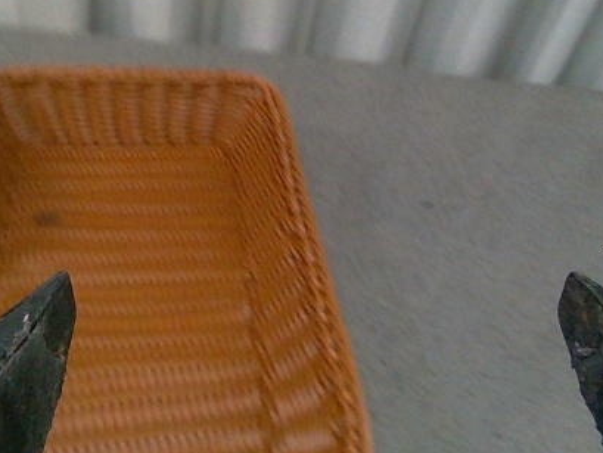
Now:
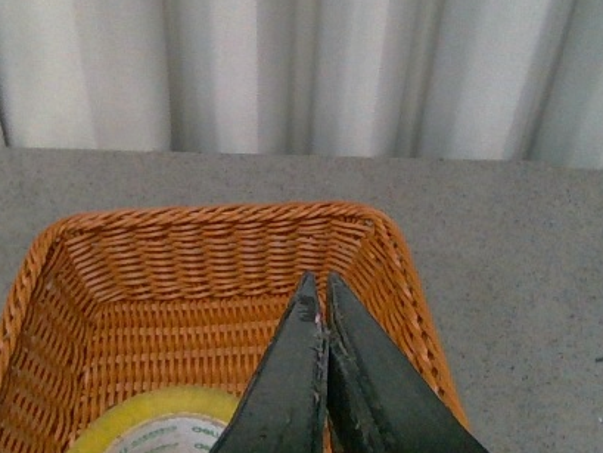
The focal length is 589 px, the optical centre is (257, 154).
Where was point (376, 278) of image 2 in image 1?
[259, 130]
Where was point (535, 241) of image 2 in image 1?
[393, 123]
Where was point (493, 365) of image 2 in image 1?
[345, 204]
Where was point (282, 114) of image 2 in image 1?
[192, 7]
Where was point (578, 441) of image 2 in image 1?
[398, 253]
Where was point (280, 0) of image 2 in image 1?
out of view
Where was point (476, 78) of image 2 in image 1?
out of view
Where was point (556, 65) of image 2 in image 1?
out of view
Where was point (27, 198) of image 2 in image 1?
out of view
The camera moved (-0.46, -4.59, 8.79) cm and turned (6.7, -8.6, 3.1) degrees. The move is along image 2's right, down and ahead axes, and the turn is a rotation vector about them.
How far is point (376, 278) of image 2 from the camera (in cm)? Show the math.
Same point in image 1: (259, 130)
Lens distortion: small
With the camera's turn undone = (259, 130) rotated by (-6.7, 8.6, -3.1) degrees = (349, 197)
Parallax in y = 197 - 278 = -81 px
Pixels from centre = 197 - 154 = 43 px
Depth = (focal length · move down - pixels from centre · move ahead) / parallax = (589 · (-4.59) - 43 · 8.79) / (-81) = (-2703.51 - 377.97) / (-81) = -3081.48 / (-81) = 38.0 cm
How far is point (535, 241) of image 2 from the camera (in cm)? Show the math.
Same point in image 1: (393, 123)
Lens distortion: small
With the camera's turn undone = (393, 123) rotated by (-6.7, 8.6, -3.1) degrees = (490, 182)
Parallax in y = 182 - 241 = -59 px
Pixels from centre = 182 - 154 = 28 px
Depth = (focal length · move down - pixels from centre · move ahead) / parallax = (589 · (-4.59) - 28 · 8.79) / (-59) = (-2703.51 - 246.12) / (-59) = -2949.63 / (-59) = 50.0 cm
